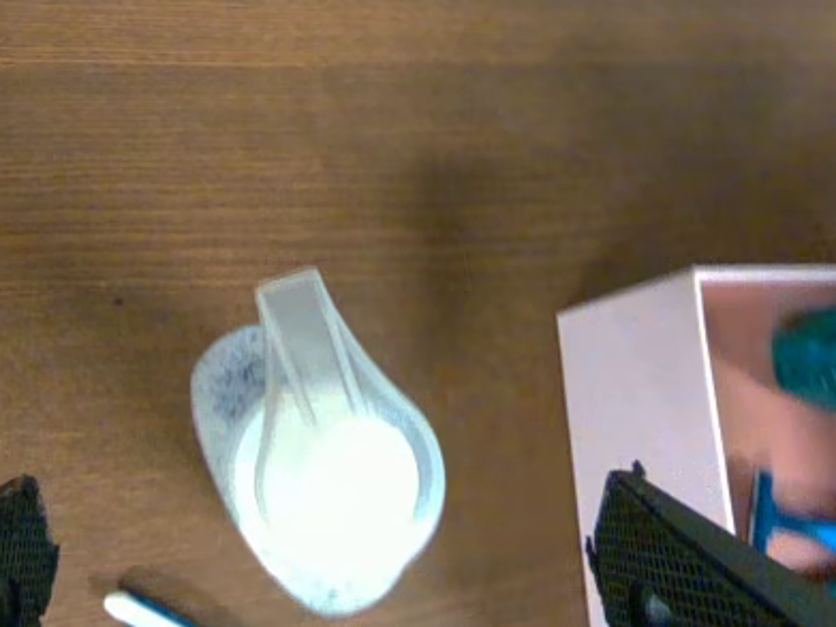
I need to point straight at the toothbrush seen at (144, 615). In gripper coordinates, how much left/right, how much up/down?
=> Left 0.068 m, then down 0.156 m
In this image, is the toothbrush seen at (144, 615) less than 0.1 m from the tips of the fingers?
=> No
